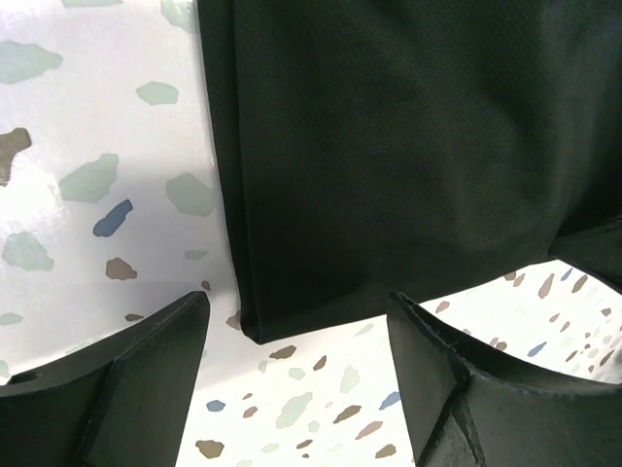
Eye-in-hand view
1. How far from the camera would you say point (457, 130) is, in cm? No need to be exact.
around 16 centimeters
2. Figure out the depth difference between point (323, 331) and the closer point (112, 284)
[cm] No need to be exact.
around 5 centimeters
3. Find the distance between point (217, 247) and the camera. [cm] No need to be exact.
around 15 centimeters
